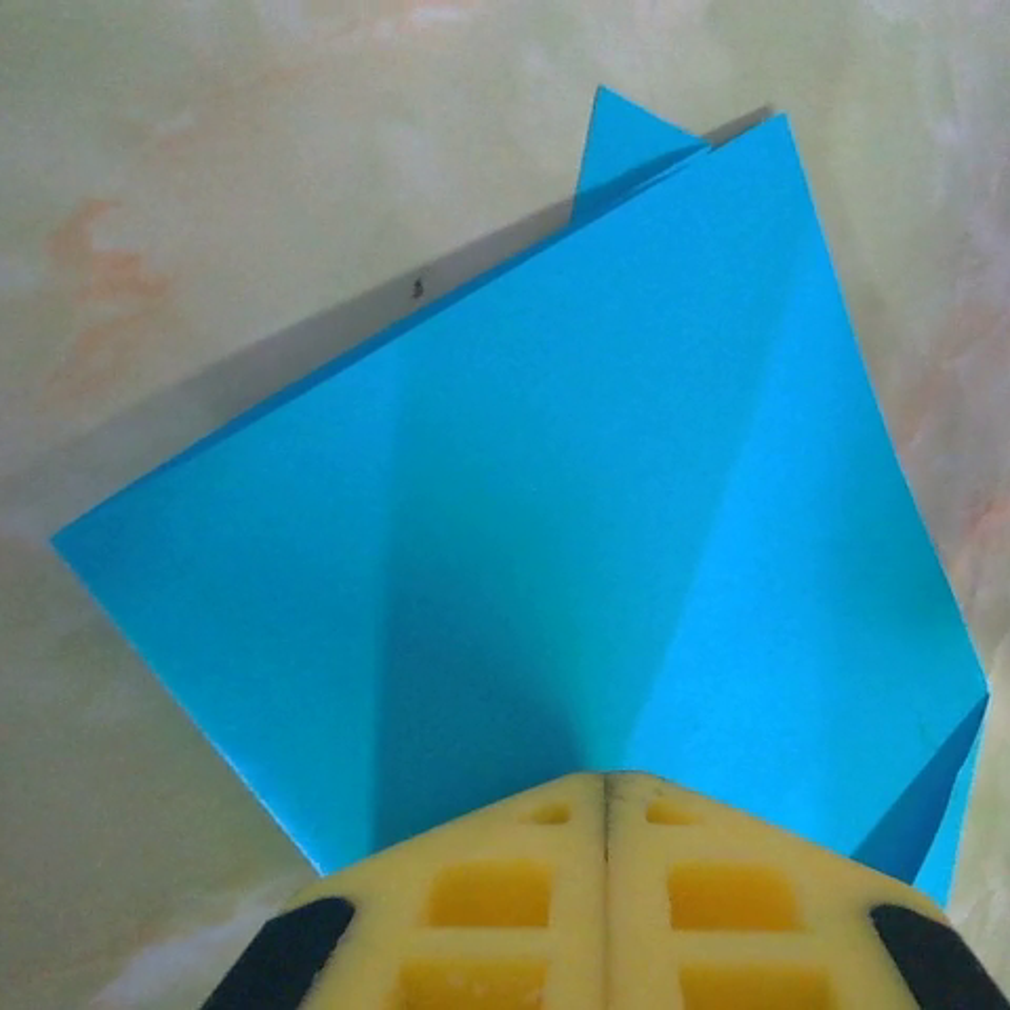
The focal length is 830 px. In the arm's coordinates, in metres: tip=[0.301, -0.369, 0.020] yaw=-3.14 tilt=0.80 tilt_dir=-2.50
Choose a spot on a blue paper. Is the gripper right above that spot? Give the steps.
Blue paper: pixel (590, 520)
Going straight down, the gripper lands at: (596, 757)
Gap right in the picture ~ -0.001 m
Gap up in the picture ~ 0.028 m
Picture right, in the arm's axes = (cos(yaw), sin(yaw)) = (cos(-3.14), sin(-3.14)) = (-1.000, -0.002)
Picture up, in the arm's axes = (-sin(yaw), cos(yaw)) = (0.002, -1.000)
Move = gap right * picture right + gap up * picture up = -0.001 * (-1.000, -0.002) + 0.028 * (0.002, -1.000) = (0.001, -0.028) m
New position = tip + move = (0.301, -0.369) + (0.001, -0.028) = (0.302, -0.397) m
Length of the move = sqrt(0.001**2 + (-0.028)**2) = 0.028 m
Lined up (within 0.02 m)? 0.028 >= 0.02, so no
